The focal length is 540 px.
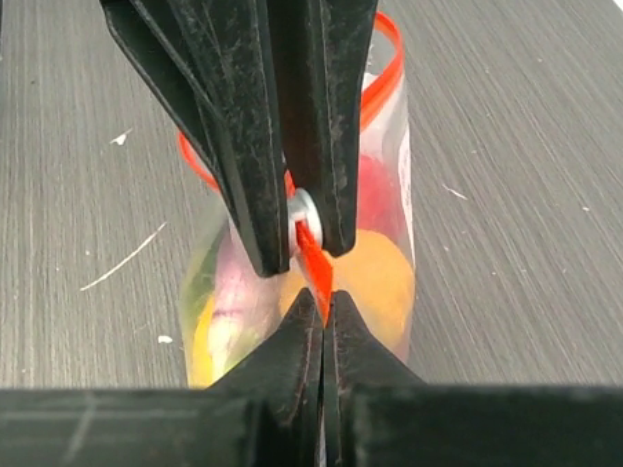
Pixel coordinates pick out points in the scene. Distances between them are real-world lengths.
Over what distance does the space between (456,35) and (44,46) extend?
0.425m

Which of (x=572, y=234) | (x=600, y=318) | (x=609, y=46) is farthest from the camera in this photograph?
(x=609, y=46)

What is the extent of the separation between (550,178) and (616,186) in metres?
0.066

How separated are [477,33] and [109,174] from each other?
1.388 ft

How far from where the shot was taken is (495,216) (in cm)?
46.4

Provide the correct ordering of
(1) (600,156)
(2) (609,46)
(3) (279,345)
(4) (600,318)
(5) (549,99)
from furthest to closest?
(2) (609,46) > (5) (549,99) > (1) (600,156) > (4) (600,318) > (3) (279,345)

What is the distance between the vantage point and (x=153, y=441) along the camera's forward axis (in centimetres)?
3.3

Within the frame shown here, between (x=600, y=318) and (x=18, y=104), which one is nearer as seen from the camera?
(x=600, y=318)

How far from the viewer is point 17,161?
0.445 m

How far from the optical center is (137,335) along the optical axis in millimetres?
376

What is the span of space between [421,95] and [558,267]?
21.5 cm

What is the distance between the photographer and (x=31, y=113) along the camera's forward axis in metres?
0.474

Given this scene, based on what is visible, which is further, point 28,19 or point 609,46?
point 609,46

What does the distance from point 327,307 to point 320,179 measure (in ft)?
0.098

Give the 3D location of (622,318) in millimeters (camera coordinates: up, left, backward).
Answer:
(-68, -248, -420)

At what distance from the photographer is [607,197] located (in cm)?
48.9

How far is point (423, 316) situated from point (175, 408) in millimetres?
385

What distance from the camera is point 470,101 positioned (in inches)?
21.25

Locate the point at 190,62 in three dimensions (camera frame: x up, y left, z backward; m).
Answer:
(0.035, 0.025, -0.112)

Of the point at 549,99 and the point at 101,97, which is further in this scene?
the point at 549,99

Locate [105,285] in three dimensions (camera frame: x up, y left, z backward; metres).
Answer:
(-0.038, 0.148, -0.394)

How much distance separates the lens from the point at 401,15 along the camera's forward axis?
1.983ft

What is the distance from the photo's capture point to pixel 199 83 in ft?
0.358
